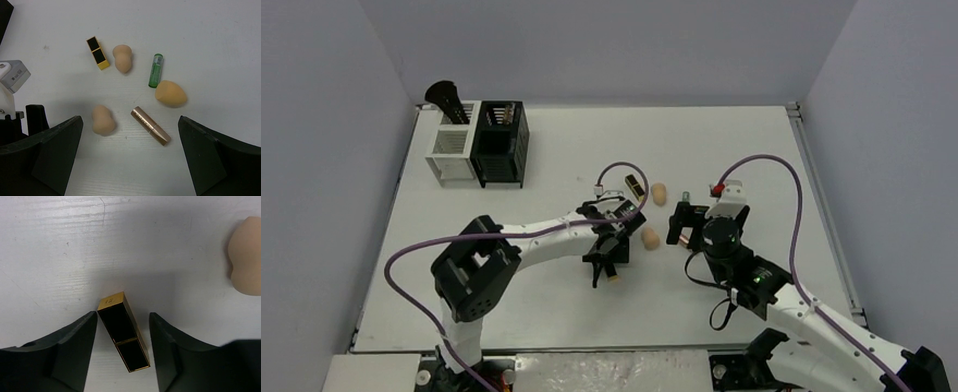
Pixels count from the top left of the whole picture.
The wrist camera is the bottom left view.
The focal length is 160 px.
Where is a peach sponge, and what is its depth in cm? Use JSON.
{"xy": [246, 261], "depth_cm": 11.0}
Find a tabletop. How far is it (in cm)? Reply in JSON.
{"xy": [49, 245], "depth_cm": 12.7}
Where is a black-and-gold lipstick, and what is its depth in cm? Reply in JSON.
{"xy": [124, 339], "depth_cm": 13.9}
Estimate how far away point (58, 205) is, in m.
0.116
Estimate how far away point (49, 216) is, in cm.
11.8
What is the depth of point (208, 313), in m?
0.154
